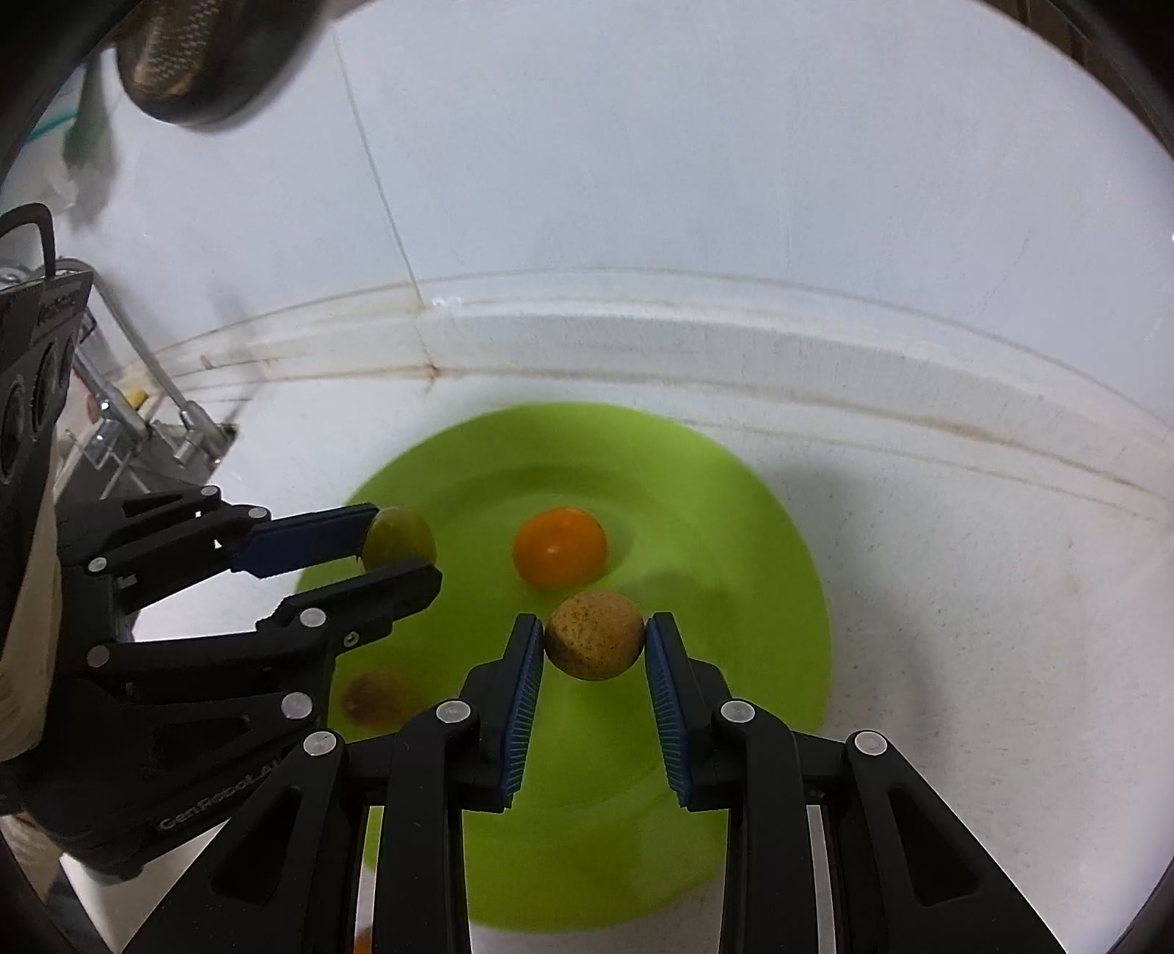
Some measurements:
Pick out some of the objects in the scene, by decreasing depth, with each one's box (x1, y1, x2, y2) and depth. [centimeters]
- orange fruit: [512, 507, 608, 591]; 15.6 cm
- green plate: [329, 404, 831, 931]; 11.4 cm

